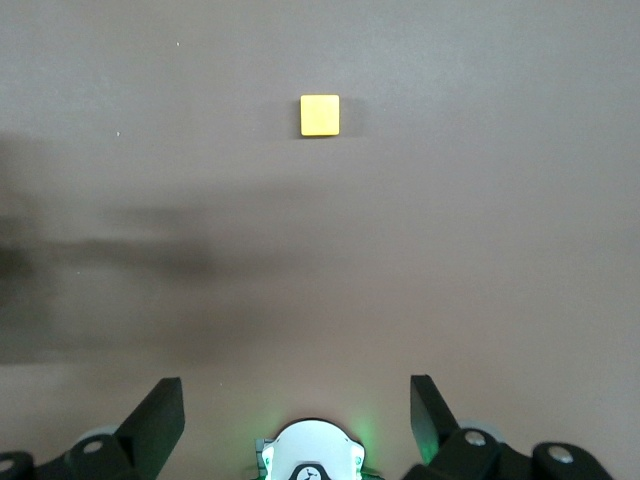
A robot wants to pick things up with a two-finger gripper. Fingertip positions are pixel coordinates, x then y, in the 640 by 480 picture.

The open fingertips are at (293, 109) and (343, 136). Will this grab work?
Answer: Yes

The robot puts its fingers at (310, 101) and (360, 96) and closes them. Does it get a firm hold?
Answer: No

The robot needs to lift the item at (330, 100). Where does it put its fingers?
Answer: [[295, 116], [344, 116]]

